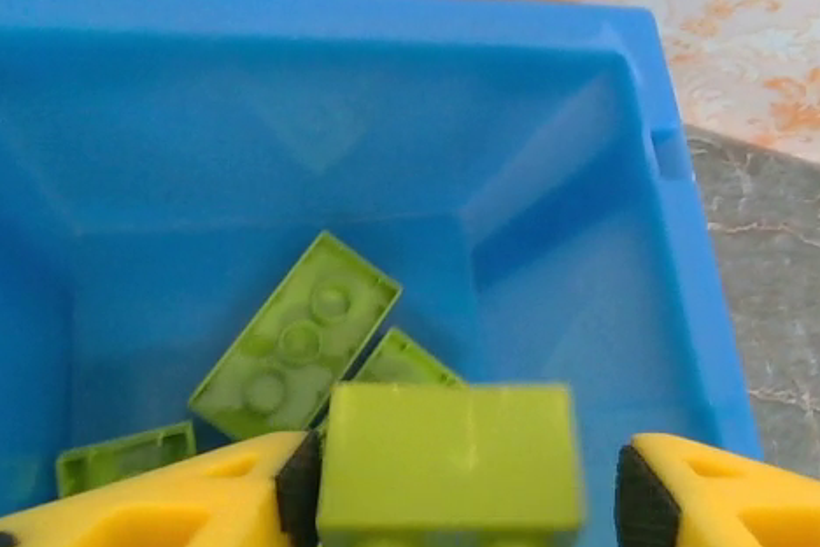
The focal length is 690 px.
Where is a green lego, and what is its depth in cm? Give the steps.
Location: (272, 379)
Endpoints: (230, 435), (365, 261)
Size in the image = √((365 − 230)² + (435 − 261)²) = 220 px
Actual size ≈ 6.4 cm
Distance = focal length × actual size ÷ size in the image = 690 × 6.4 ÷ 220 = 20.1 cm
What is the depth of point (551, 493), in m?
0.079
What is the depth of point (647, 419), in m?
0.150
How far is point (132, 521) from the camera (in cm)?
7.0
